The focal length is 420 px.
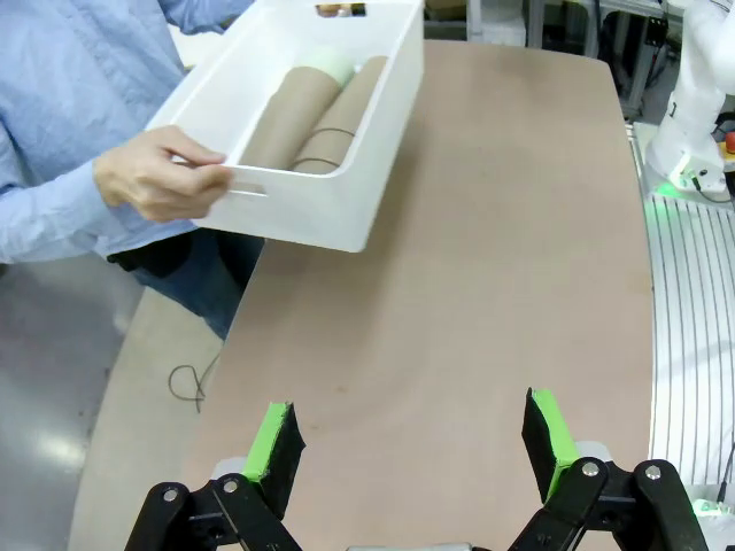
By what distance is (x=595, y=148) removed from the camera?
65.3cm

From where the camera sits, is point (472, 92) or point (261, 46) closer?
point (261, 46)

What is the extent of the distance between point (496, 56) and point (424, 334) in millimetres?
682

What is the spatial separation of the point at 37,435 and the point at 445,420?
2.205 m

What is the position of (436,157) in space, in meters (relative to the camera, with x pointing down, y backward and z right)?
(-0.217, -0.695, 0.120)

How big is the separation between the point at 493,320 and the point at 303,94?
390 millimetres

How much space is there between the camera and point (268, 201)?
37.4 cm

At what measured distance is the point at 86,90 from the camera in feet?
1.372

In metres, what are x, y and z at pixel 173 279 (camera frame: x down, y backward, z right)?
(-0.006, -0.769, -0.386)

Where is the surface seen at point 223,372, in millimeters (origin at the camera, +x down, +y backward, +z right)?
(130, -570, -209)

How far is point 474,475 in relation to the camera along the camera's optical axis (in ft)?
1.470

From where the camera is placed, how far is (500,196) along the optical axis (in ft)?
2.076

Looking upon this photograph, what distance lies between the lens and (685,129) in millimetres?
634

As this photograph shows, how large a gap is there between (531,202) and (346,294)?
32.4 cm

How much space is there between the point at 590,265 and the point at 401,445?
369 mm

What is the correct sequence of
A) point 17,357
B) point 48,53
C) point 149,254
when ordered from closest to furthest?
point 48,53
point 149,254
point 17,357

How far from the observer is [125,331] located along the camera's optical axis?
1780 mm

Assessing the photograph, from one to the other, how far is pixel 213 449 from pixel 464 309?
15.60 inches

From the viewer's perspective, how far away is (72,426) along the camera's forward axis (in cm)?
157.1

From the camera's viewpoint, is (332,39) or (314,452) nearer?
(314,452)

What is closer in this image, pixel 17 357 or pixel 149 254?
pixel 149 254

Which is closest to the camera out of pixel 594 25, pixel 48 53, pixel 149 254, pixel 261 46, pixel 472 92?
pixel 48 53

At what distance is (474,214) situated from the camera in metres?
0.625
